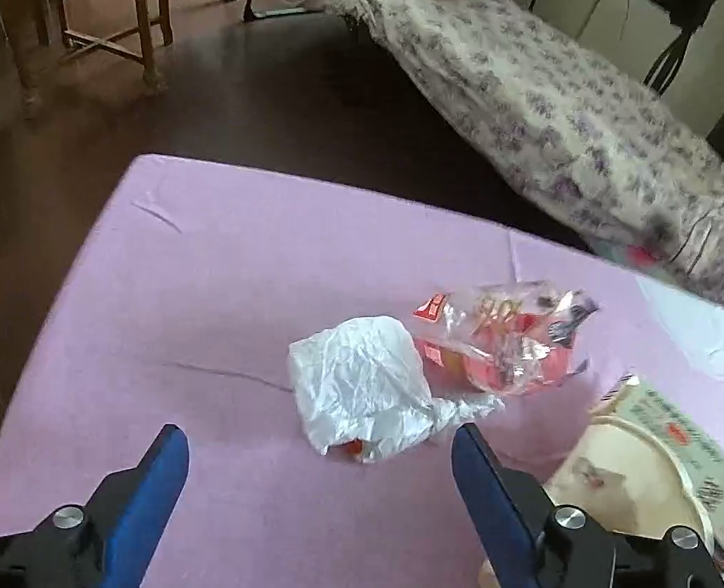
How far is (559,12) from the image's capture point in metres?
1.299

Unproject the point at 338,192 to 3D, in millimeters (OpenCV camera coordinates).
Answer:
(-12, -55, 230)

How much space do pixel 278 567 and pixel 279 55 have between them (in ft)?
4.782

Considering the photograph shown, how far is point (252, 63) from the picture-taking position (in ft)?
3.949

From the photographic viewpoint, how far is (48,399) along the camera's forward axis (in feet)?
0.454

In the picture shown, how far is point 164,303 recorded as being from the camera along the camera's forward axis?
174mm

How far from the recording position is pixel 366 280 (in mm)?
201

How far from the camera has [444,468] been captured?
0.160 m

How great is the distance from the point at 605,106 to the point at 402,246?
994 mm

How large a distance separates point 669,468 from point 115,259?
257 millimetres

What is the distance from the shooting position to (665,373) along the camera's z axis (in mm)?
214

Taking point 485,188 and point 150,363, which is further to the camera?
point 485,188

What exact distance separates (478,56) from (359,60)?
2.257 ft

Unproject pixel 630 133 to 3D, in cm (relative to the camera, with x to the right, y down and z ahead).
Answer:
(63.6, -37.9, 82.4)

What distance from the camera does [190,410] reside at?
0.497 ft

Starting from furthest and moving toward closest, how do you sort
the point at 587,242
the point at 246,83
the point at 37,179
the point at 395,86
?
the point at 395,86
the point at 246,83
the point at 37,179
the point at 587,242

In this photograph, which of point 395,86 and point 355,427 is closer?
point 355,427

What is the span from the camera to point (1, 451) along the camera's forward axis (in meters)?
0.121

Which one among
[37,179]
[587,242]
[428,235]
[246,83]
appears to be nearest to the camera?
[428,235]

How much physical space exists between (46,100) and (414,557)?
57.70 inches

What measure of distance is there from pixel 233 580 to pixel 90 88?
55.46 inches

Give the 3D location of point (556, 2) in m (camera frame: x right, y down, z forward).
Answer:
(0.793, -1.149, 1.294)

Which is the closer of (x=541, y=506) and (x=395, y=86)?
(x=541, y=506)
